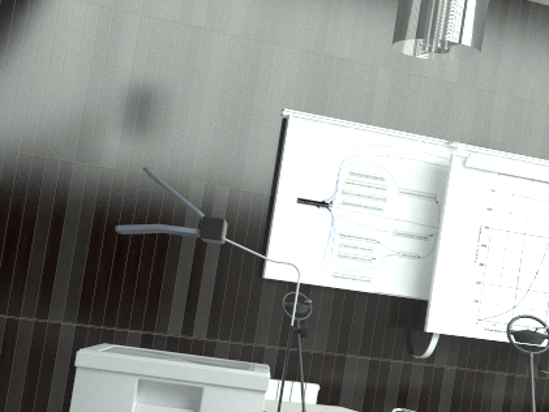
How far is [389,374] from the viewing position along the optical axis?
705 cm

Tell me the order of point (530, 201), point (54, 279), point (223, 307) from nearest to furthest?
point (54, 279)
point (223, 307)
point (530, 201)

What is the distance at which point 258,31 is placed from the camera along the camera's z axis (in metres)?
6.77

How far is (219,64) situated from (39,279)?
1.61 meters

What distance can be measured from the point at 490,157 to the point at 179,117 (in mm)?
2060

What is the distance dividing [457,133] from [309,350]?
166 centimetres

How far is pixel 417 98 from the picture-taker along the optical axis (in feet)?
23.6

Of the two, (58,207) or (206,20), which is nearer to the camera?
(58,207)

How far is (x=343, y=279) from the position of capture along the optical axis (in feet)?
22.6

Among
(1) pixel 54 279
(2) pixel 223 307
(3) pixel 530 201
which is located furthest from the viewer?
(3) pixel 530 201

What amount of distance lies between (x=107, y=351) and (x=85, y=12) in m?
3.39

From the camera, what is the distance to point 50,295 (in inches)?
244

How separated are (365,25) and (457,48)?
2.13m

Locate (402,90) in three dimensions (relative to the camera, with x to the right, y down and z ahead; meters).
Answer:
(0.78, -0.70, 7.14)

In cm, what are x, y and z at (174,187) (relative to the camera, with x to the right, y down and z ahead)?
(-57, -11, 651)

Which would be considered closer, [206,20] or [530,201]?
[206,20]

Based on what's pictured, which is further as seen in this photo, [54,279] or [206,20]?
[206,20]

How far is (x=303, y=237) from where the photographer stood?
6788 mm

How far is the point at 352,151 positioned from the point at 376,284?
0.81 metres

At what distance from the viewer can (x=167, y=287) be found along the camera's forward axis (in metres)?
6.48

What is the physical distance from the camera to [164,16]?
6.54 m

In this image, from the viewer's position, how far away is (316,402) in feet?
22.5

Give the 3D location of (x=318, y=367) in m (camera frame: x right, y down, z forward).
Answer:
(0.26, 0.96, 6.86)
